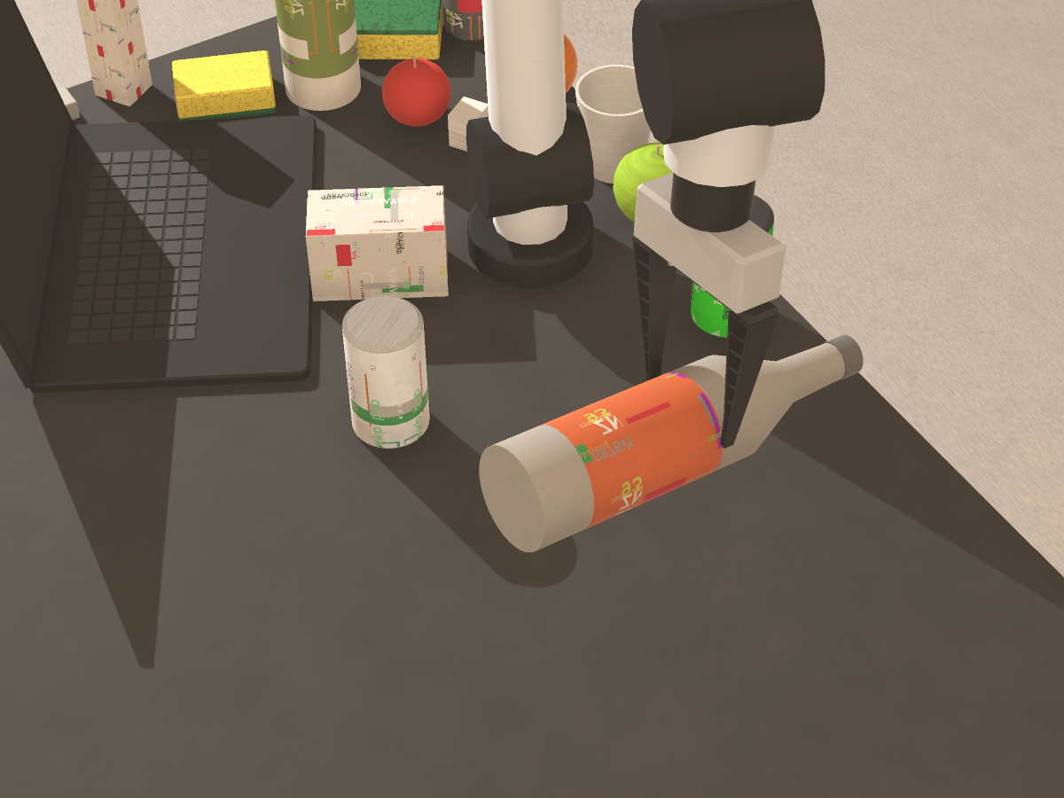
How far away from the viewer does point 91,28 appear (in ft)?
6.664

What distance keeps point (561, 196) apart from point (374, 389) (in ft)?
0.877

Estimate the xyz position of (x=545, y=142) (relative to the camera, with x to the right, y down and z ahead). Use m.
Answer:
(0.012, -0.223, 1.810)

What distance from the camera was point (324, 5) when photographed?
6.527 ft

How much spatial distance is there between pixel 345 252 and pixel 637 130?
1.008ft

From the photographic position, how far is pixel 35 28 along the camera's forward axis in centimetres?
344.0

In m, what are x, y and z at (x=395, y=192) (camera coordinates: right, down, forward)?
(-0.122, -0.185, 1.868)

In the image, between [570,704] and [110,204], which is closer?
[570,704]

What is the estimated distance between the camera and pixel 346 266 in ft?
6.092

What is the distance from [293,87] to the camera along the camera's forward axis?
2069mm

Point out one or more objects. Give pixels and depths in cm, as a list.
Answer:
- cup [611, 116]: 192.4 cm
- bottle [641, 443]: 138.9 cm

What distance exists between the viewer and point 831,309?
2.962 meters

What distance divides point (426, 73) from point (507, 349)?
0.335 m

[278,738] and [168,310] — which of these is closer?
[278,738]

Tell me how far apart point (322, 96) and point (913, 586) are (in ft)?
2.604

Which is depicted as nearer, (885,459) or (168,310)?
(885,459)

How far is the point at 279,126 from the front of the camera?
2042mm

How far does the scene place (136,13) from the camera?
6.690ft
